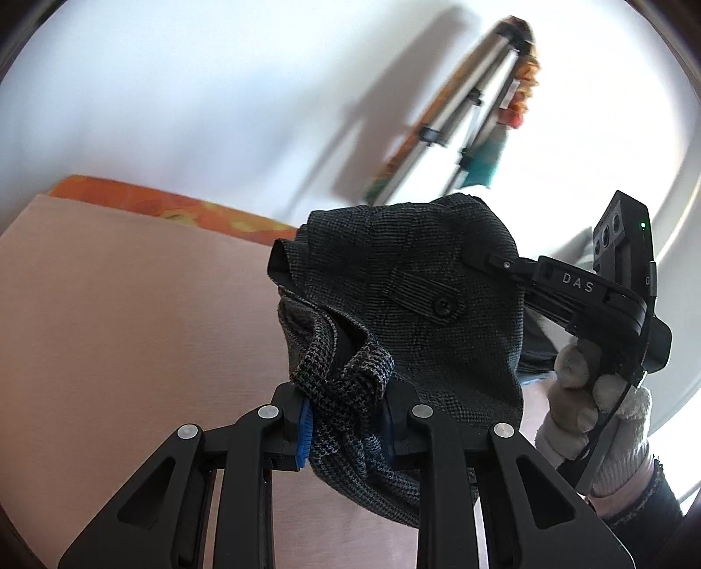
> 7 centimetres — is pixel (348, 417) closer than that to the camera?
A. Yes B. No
B. No
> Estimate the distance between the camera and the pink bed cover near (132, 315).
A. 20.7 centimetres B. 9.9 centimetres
A. 20.7 centimetres
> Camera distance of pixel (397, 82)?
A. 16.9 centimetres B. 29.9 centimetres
B. 29.9 centimetres
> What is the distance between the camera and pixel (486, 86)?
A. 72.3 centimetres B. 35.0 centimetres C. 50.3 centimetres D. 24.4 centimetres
D. 24.4 centimetres
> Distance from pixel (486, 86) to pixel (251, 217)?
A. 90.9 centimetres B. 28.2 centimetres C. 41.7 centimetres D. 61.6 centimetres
C. 41.7 centimetres
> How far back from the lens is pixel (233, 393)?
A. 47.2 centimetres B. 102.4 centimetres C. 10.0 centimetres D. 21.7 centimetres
D. 21.7 centimetres
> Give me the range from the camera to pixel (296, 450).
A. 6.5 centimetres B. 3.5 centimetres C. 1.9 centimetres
A. 6.5 centimetres
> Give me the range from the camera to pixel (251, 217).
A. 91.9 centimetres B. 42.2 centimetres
B. 42.2 centimetres
